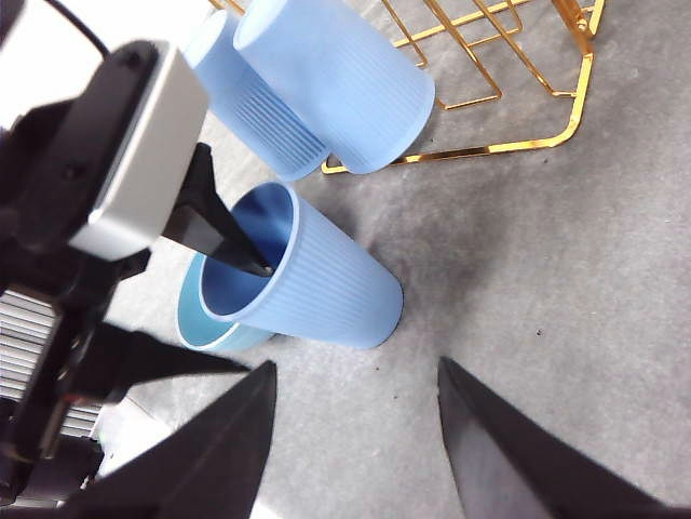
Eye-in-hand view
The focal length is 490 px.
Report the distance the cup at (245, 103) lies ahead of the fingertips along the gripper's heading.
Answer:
The cup at (245, 103) is 24.5 cm ahead.
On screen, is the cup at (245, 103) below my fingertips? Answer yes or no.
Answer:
No.
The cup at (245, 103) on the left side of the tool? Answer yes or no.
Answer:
yes
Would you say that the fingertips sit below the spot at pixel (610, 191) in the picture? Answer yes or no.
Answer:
Yes.
